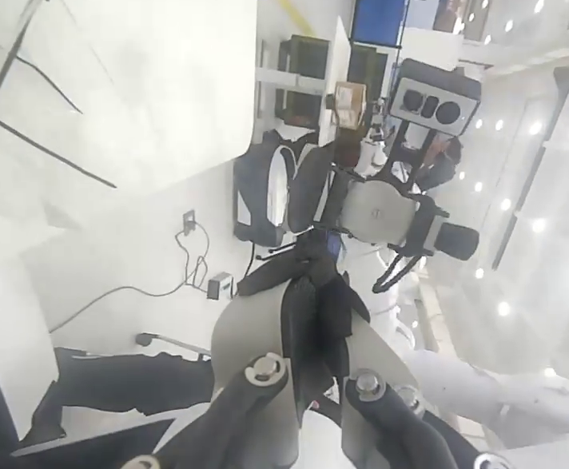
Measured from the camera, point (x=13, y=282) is 0.636 m away.
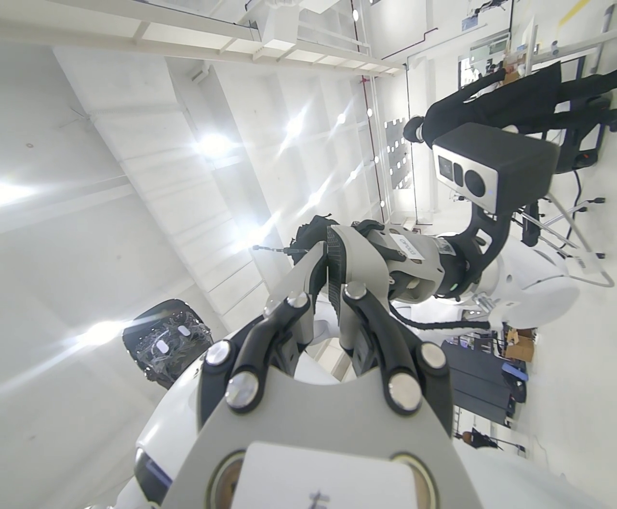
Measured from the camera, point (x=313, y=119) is 6.023 m away.
